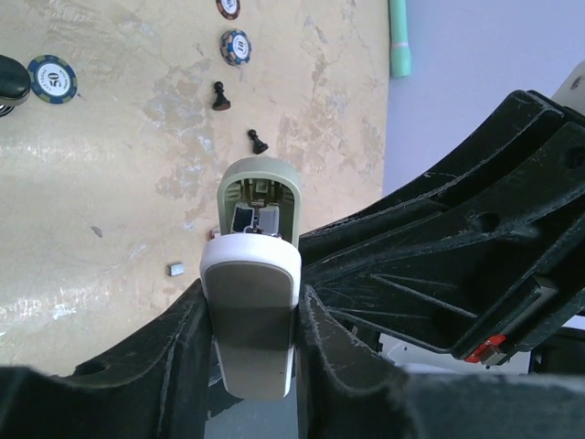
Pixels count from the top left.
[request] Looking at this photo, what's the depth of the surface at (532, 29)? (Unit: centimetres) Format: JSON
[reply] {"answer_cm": 75.8}
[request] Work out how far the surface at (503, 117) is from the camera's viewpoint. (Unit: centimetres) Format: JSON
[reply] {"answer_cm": 15.7}
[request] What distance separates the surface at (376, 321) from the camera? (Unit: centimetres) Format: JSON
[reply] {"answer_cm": 16.8}
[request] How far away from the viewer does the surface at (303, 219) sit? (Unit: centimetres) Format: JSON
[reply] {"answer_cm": 65.6}
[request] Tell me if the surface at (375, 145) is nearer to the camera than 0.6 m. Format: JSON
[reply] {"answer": false}
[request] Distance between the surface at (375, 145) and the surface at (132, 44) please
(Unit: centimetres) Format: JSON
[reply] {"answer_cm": 58.5}
